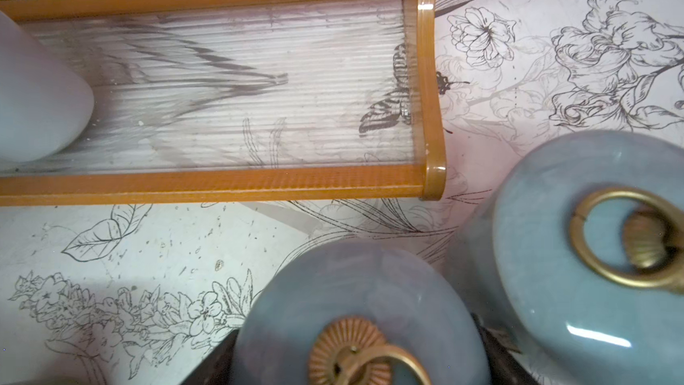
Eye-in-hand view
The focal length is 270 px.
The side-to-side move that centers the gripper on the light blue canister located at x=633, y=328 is 68 mm right.
